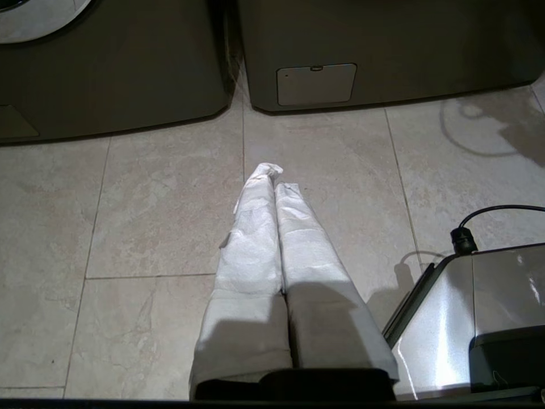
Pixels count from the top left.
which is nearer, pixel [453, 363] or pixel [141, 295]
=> Pixel [453, 363]
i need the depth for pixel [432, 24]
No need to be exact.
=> Around 29in
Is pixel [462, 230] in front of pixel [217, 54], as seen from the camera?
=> Yes
